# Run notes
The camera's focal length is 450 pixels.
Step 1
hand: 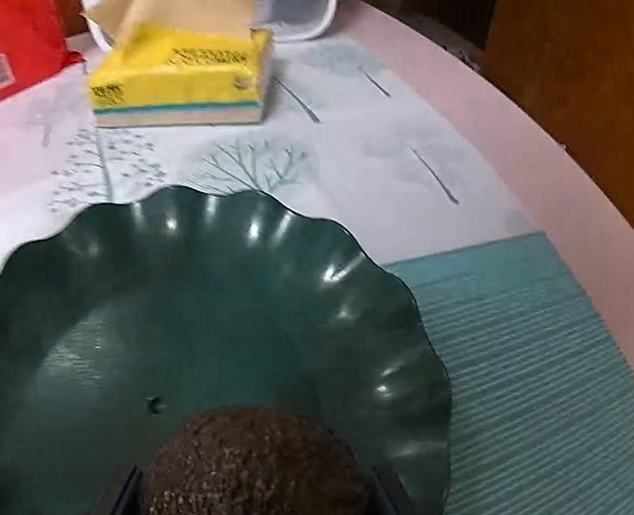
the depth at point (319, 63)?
approx. 0.414 m

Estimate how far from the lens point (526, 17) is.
approx. 1.574 m

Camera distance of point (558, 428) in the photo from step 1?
approx. 0.191 m

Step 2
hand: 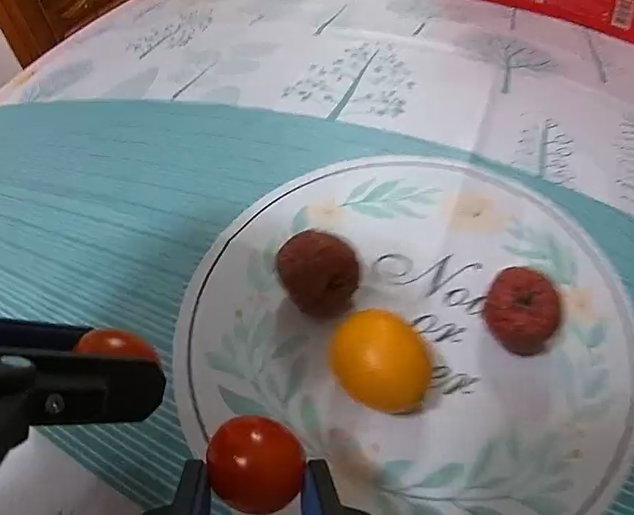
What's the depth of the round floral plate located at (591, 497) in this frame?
approx. 0.122 m

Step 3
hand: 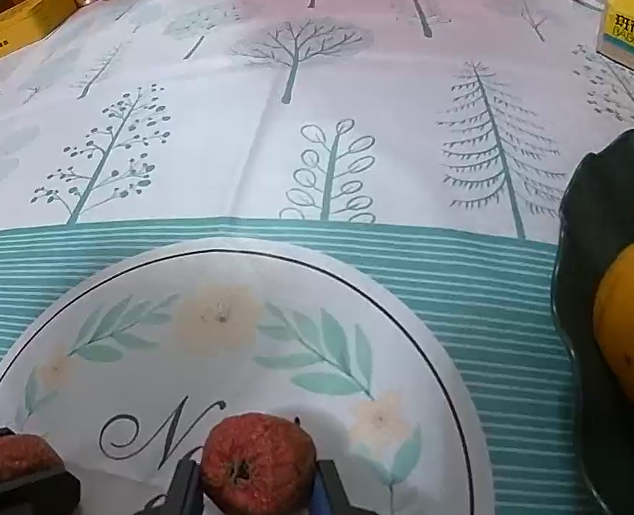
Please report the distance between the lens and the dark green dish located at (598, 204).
approx. 0.148 m

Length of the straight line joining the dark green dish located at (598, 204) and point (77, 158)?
approx. 0.266 m

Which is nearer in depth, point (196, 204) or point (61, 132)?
point (196, 204)

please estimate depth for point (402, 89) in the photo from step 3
approx. 0.237 m

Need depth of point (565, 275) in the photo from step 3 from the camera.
approx. 0.125 m

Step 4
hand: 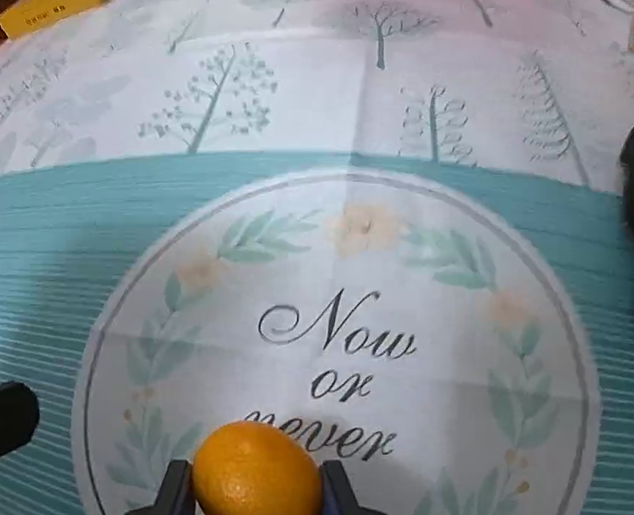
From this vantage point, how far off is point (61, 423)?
approx. 0.149 m

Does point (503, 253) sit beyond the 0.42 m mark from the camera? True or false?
false

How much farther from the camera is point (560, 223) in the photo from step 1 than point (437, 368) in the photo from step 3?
0.155 m

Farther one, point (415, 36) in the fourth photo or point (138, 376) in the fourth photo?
point (415, 36) in the fourth photo

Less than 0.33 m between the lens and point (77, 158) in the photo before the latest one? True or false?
true

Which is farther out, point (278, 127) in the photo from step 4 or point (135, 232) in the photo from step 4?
point (278, 127) in the photo from step 4

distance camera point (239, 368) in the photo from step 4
approx. 0.157 m

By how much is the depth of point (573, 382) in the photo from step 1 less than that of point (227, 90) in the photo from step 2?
0.099 m

